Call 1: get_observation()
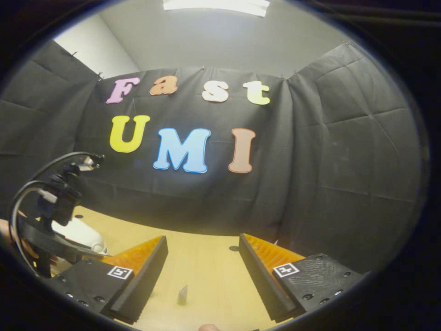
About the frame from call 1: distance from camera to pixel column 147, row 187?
31.2 inches
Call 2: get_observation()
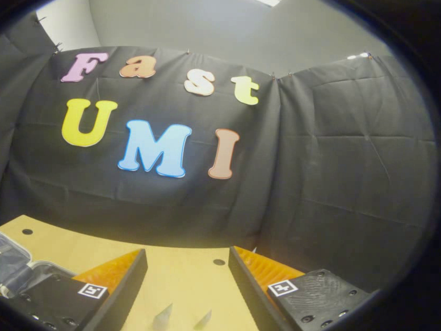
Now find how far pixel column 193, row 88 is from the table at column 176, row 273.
40.6 inches
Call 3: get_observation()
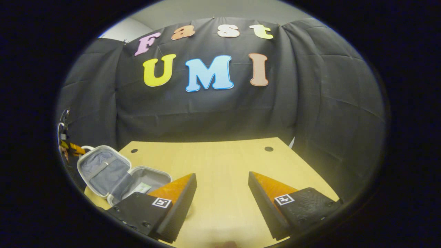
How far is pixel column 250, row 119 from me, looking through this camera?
30.4 inches
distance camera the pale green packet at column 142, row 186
11.7 inches
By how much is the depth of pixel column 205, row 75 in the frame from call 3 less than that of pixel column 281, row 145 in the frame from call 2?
11.9 inches
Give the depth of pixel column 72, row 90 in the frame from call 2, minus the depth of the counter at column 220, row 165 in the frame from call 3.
4.0 inches
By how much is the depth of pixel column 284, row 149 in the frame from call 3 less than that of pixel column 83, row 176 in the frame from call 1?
6.2 inches
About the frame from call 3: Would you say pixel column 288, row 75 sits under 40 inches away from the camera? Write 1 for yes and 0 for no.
1
